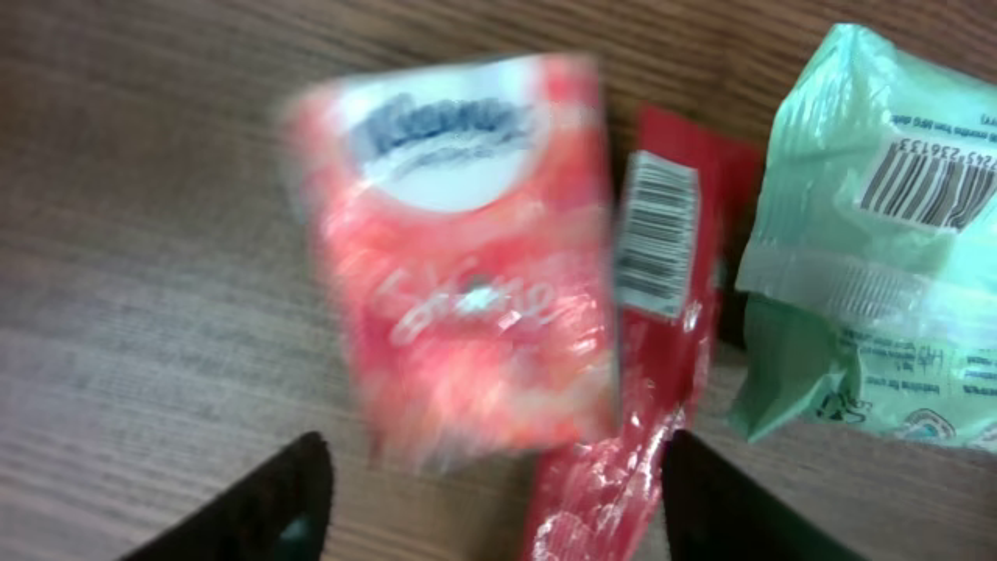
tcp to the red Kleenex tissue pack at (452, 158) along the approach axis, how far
20 mm
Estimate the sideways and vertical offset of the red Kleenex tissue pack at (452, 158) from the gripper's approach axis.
8 mm left / 52 mm up
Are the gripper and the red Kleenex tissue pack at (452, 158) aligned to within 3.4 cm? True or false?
false
